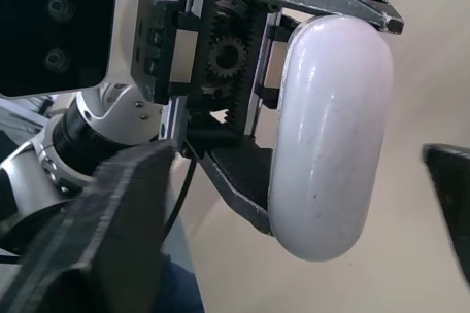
[INFO] length of the white earbud: 2 inches
[INFO] distance from camera to the white earbud: 3 inches
[INFO] the white earbud grasp width: 1 inch
